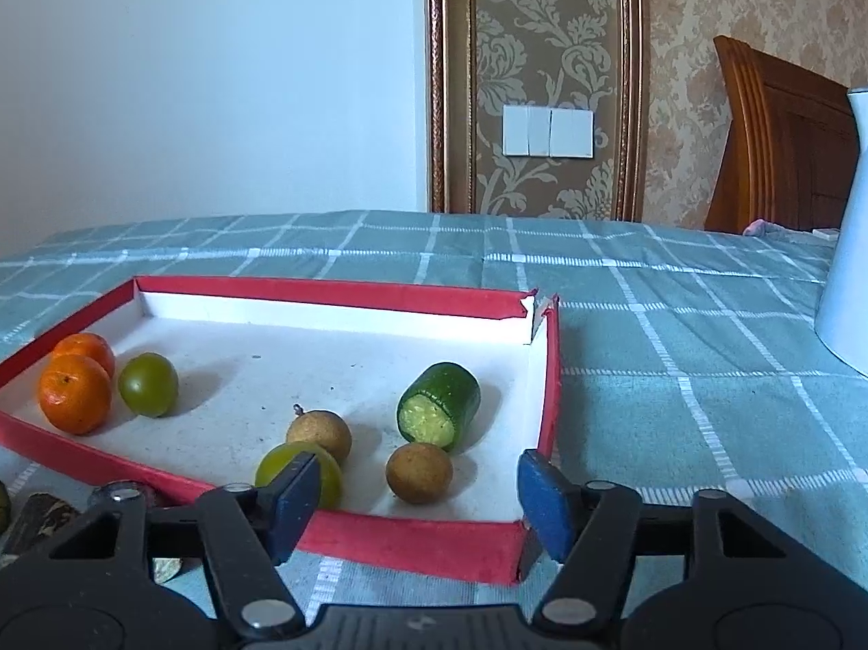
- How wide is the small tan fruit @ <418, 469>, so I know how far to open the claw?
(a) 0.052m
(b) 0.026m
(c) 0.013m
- b
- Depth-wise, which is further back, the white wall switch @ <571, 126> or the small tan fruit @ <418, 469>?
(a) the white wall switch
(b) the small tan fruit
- a
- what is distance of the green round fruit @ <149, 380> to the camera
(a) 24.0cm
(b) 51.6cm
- a
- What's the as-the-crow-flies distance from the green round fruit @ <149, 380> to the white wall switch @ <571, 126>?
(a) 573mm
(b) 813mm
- b
